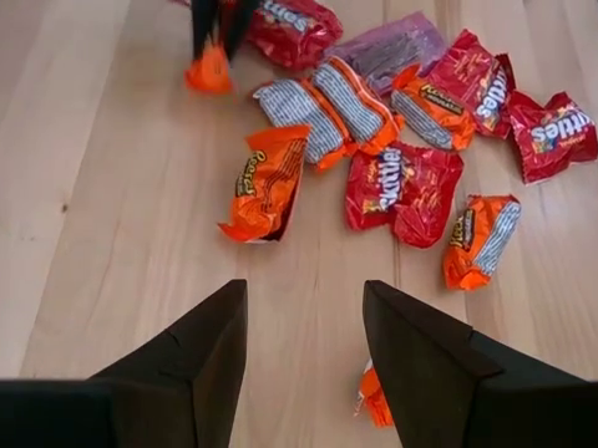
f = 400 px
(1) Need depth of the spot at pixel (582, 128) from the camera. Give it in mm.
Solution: ~302 mm
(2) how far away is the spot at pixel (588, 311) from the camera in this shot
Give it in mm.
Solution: ~271 mm
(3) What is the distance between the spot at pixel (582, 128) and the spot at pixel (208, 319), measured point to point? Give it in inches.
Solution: ~12.9 in
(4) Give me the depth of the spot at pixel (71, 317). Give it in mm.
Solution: ~189 mm
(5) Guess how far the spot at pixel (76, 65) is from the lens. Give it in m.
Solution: ~0.240 m
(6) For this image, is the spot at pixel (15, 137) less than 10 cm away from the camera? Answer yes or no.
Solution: no
